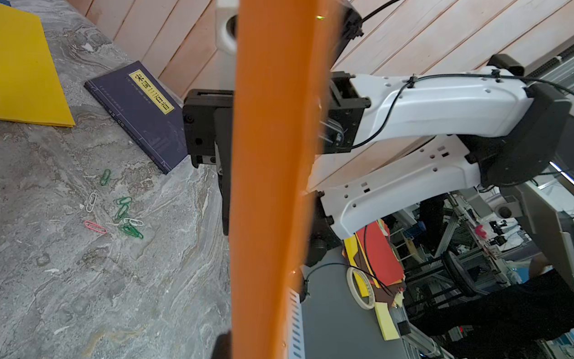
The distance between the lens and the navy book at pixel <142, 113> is 47.0 centimeters.
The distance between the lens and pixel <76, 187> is 33.2 centimeters.
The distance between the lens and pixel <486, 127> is 38.9 centimeters.
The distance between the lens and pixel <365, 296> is 75.2 centimeters.
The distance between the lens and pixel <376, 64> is 67.5 centimeters.
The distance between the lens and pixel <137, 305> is 32.3 centimeters.
